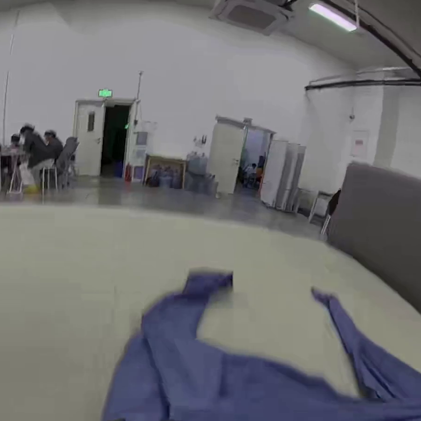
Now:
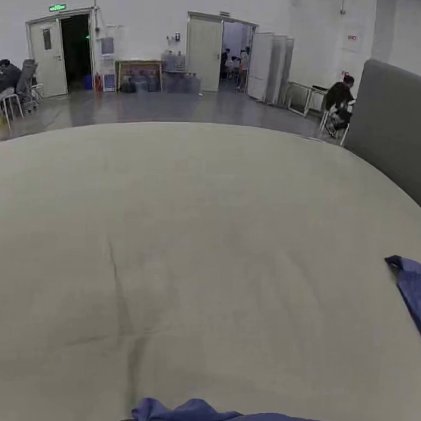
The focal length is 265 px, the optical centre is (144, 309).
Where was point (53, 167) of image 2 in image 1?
[85, 230]
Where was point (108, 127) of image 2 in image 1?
[131, 210]
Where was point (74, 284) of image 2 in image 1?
[91, 295]
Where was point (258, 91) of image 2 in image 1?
[269, 196]
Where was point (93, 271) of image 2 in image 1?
[105, 291]
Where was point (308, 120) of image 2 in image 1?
[313, 225]
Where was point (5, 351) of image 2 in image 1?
[38, 319]
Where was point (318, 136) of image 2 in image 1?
[319, 239]
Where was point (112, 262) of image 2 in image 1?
[118, 289]
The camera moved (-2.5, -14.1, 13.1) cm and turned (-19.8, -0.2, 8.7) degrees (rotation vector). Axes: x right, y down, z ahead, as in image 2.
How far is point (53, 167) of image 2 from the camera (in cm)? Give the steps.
Same point in image 1: (85, 230)
Lens distortion: too large to triangulate
Depth ≈ 54.5 cm
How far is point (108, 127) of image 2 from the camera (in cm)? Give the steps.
Same point in image 1: (131, 210)
Lens distortion: too large to triangulate
Depth ≈ 75.9 cm
